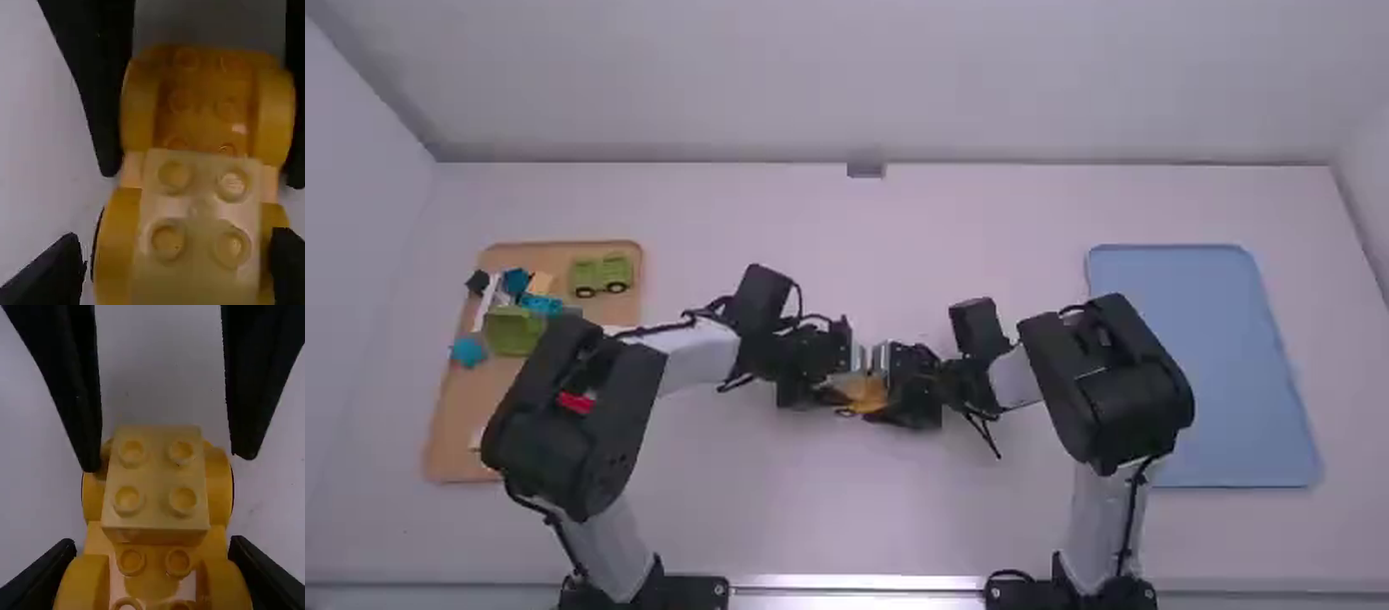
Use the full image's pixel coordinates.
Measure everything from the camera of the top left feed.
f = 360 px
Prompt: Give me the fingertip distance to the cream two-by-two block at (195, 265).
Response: Distance from the fingertips to the cream two-by-two block at (195, 265): 7 millimetres.

